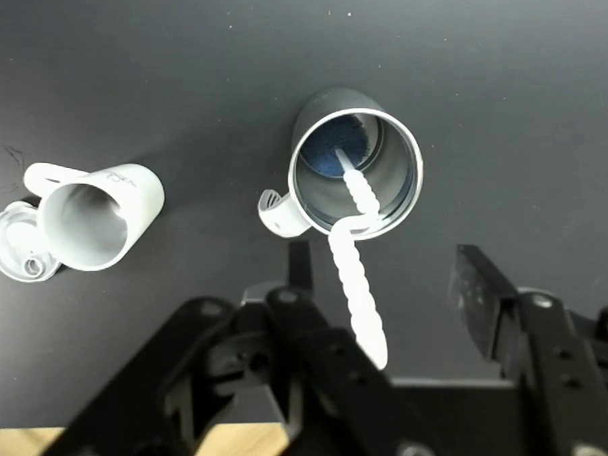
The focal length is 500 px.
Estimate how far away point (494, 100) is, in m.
0.517
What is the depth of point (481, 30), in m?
0.498
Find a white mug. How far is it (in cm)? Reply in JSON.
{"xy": [100, 206], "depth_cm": 54.1}
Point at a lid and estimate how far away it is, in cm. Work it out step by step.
Location: (22, 258)
Opposite edges: (3, 211), (35, 281)
Size in pixels = √((35 - 3)² + (281 - 211)²) = 77 px
True size ≈ 8.7 cm
Depth = focal length · true size / size in pixels = 500 · 8.7 / 77 = 56.5 cm
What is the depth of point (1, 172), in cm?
55.8
